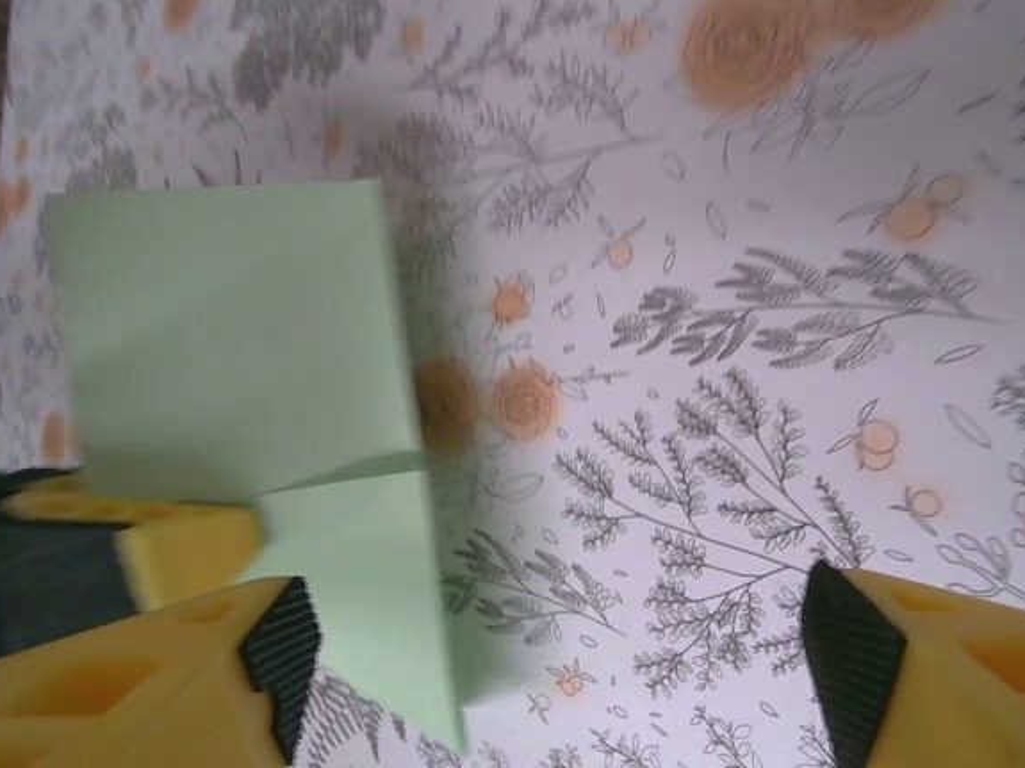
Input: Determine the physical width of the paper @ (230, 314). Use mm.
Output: 105
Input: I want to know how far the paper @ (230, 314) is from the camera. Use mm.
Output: 218
